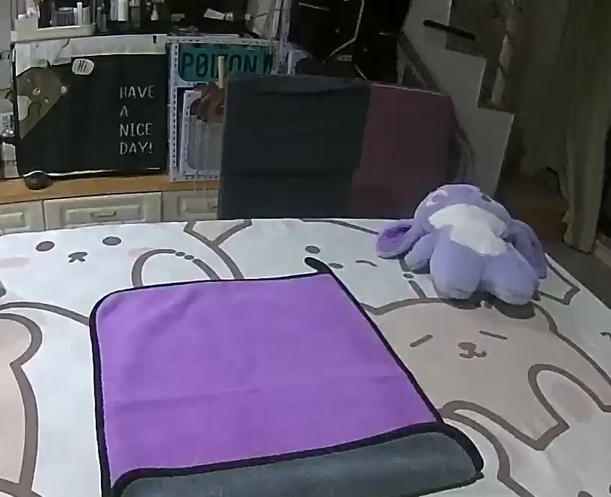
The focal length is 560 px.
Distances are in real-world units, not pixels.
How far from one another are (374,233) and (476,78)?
1923mm

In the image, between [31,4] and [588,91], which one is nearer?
[31,4]

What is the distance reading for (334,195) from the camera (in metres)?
1.56

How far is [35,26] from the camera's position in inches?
74.24

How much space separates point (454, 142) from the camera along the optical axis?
2.58 meters

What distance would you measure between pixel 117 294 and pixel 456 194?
1.557ft

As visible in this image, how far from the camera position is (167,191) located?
225.5 cm

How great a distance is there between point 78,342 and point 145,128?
1.84m

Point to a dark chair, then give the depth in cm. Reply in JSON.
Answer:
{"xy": [295, 145], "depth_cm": 143.9}

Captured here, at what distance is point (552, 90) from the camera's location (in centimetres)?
304.1

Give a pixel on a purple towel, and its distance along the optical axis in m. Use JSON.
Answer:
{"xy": [255, 369], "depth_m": 0.509}

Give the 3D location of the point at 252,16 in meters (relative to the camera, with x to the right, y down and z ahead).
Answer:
(-0.208, -1.053, 2.381)

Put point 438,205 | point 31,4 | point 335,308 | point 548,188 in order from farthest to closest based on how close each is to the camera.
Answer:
1. point 548,188
2. point 31,4
3. point 438,205
4. point 335,308

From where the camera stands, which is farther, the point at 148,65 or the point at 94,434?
the point at 148,65

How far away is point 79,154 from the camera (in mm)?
2165

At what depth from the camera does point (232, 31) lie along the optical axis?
91.12 inches

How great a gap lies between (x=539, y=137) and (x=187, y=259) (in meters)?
3.02

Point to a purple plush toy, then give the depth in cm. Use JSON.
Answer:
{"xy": [464, 243], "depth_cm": 69.7}

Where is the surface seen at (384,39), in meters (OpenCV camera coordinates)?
(0.335, -0.866, 2.190)

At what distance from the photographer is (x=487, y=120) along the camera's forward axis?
100.99 inches
